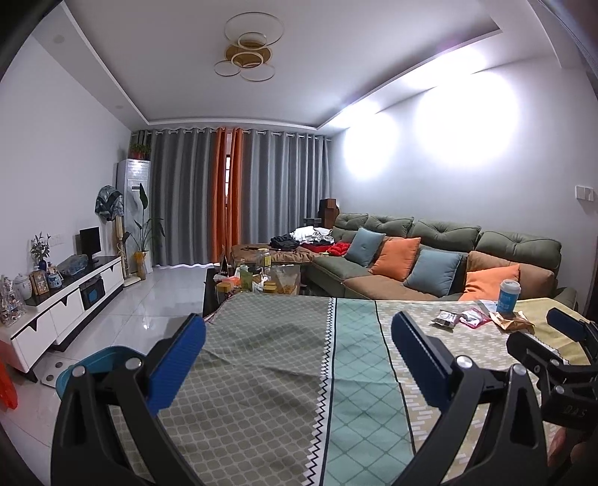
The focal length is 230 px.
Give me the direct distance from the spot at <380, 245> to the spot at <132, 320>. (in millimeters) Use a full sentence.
The real-world distance between the spot at <380, 245> and the spot at <132, 320> is approximately 2392 mm.
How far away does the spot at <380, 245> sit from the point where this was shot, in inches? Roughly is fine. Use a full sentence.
The camera is separated from the spot at <380, 245> by 84 in.
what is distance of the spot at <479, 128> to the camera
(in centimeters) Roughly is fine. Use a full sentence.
Seen from the camera, the spot at <479, 128> lies at a depth of 130 cm.
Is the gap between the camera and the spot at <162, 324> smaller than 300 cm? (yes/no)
Yes.
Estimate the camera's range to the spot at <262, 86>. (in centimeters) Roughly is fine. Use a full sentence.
The distance between the lens and the spot at <262, 86> is 216 cm.
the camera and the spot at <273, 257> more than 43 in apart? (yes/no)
Yes.
